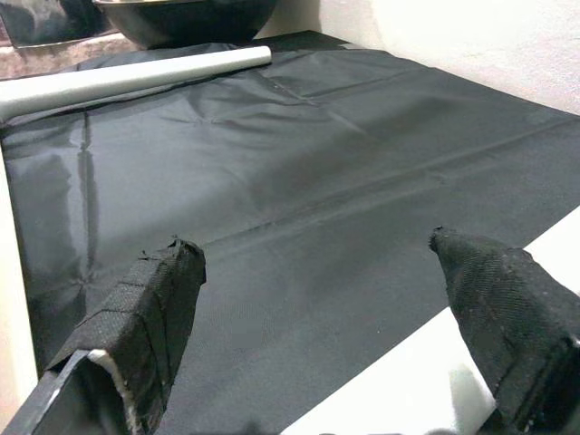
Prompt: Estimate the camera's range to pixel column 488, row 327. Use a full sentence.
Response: Pixel column 488, row 327 appears at a camera distance of 0.080 meters.

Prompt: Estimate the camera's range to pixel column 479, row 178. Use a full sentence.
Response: Pixel column 479, row 178 appears at a camera distance of 0.318 meters.

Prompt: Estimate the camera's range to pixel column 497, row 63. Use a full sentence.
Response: Pixel column 497, row 63 appears at a camera distance of 0.486 meters.

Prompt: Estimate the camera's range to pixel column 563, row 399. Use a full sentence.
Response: Pixel column 563, row 399 appears at a camera distance of 0.063 meters.

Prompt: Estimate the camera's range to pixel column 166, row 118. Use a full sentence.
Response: Pixel column 166, row 118 appears at a camera distance of 0.450 meters.

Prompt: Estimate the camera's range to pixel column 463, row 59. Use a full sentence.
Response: Pixel column 463, row 59 appears at a camera distance of 0.526 meters.

